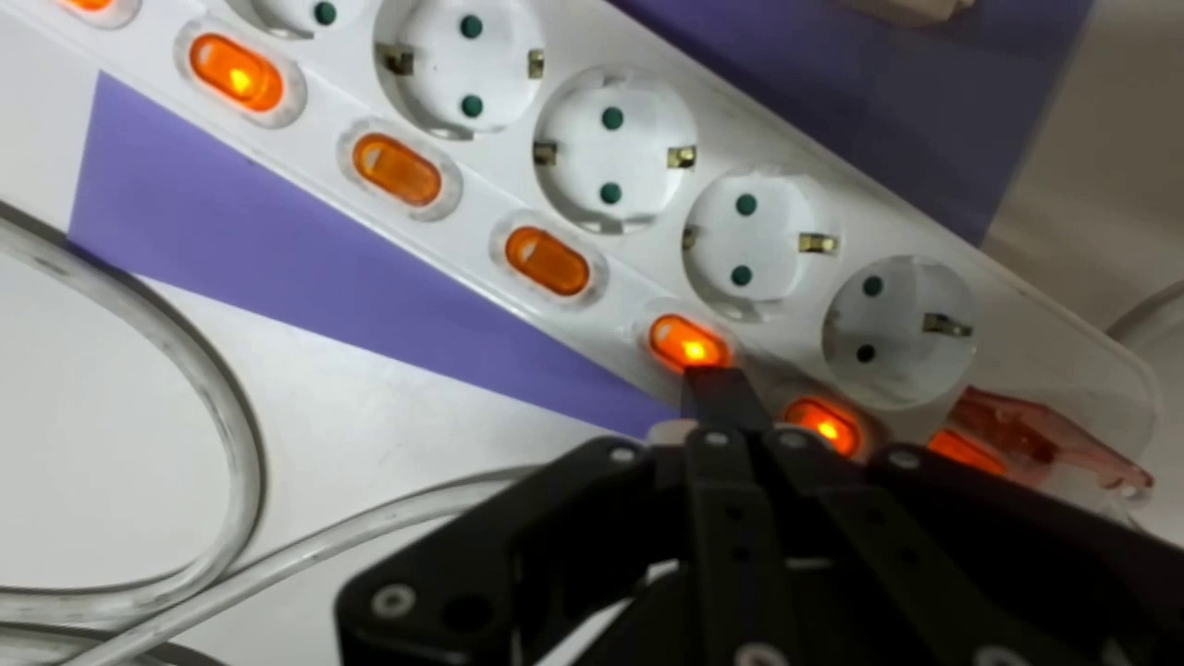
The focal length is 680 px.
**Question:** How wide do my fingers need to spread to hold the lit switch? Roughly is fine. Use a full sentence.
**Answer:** From the image, the width of the lit switch is estimated at 1 centimeter.

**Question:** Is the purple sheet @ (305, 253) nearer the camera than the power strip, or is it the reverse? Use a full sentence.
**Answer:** Comparing the purple sheet with the power strip, the nearer to the camera is the power strip.

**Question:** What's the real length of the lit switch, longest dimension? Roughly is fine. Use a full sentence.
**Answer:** The actual length of the lit switch is close to 2 centimeters.

